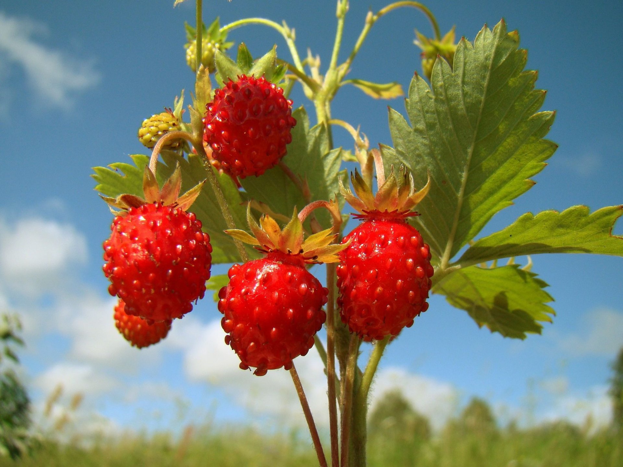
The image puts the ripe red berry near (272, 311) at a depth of 0.07 m.
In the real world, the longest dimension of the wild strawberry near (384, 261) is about 0.02 m.
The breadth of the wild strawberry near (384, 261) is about 0.01 m.
